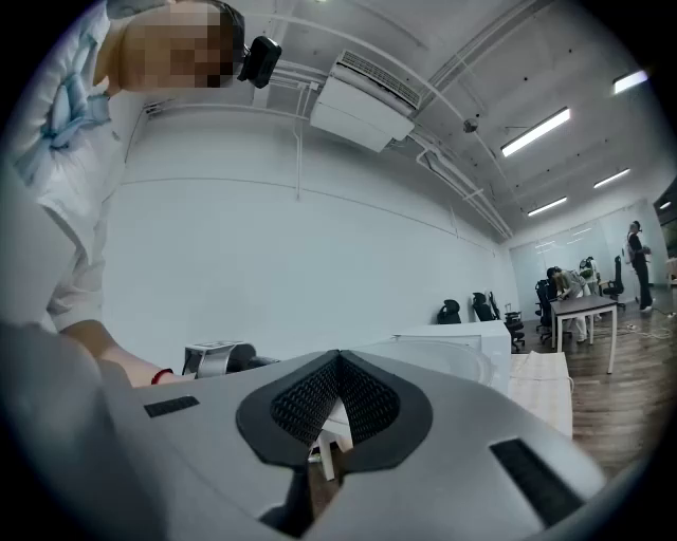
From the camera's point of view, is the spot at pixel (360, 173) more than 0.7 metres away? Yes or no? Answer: Yes
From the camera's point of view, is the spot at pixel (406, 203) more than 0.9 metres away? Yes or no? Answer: Yes
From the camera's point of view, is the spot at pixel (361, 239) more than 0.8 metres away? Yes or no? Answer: Yes
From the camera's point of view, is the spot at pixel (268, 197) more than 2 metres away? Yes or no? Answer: No
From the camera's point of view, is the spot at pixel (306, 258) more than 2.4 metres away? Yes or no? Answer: No
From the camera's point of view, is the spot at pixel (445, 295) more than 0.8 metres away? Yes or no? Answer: Yes
